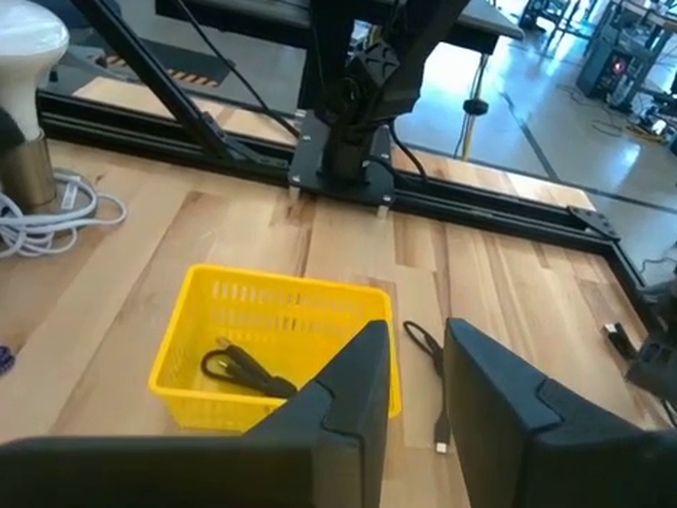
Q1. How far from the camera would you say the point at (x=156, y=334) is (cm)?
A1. 37.3 centimeters

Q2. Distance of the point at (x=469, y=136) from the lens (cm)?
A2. 118.2 centimeters

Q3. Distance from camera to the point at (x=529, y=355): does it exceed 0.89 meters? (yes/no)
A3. no

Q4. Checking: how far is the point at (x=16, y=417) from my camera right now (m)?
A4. 0.305 meters

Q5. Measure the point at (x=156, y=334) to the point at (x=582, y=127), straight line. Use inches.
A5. 163.6 inches

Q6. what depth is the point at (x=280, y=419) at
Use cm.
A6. 6.2 centimeters

